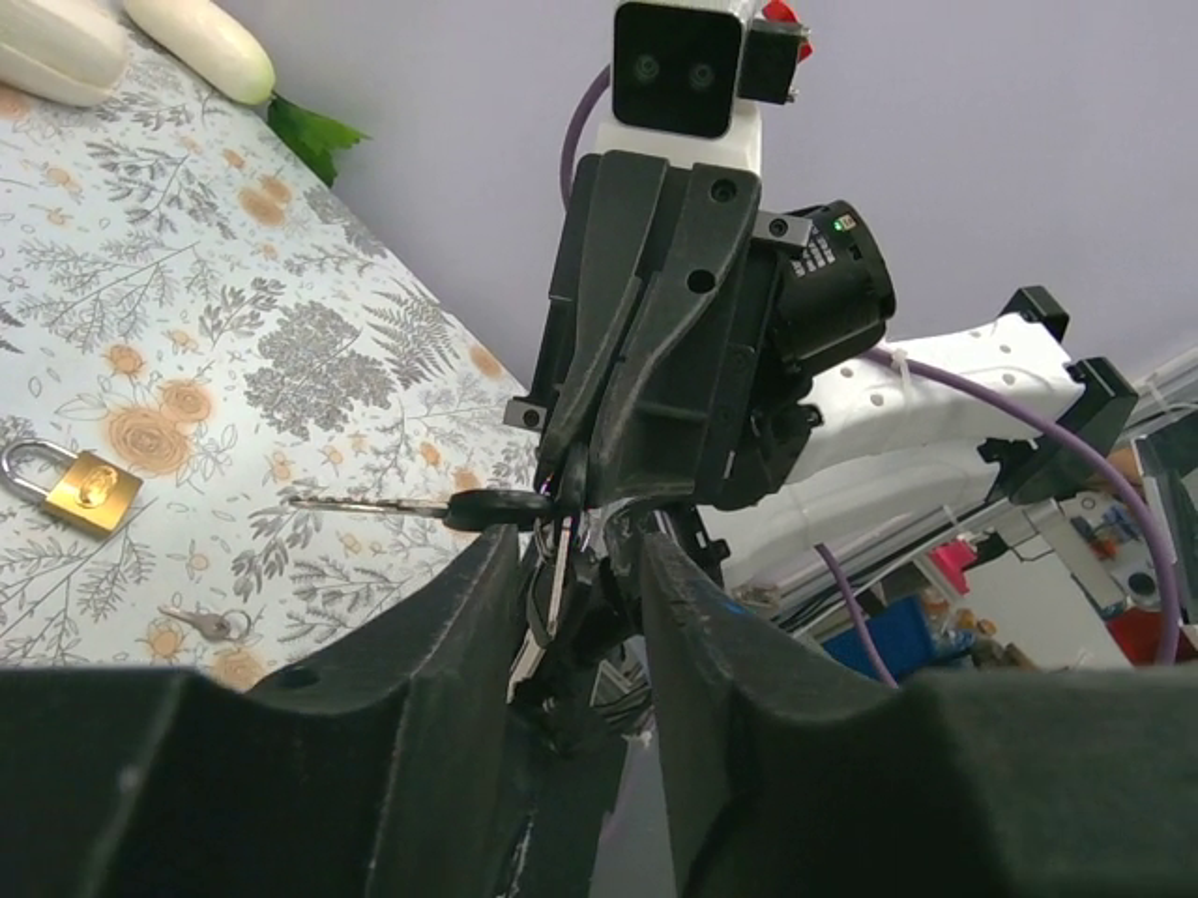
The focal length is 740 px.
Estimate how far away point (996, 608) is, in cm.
252.7
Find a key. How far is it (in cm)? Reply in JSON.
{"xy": [476, 509], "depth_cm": 15.4}
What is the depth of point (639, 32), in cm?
22.7
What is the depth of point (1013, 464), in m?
0.465
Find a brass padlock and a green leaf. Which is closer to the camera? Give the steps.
Brass padlock: at (94, 494), depth ≈ 34.9 cm
Green leaf: at (313, 135), depth ≈ 67.8 cm
Comparison: 34.9 < 67.8
Closer to the camera: brass padlock
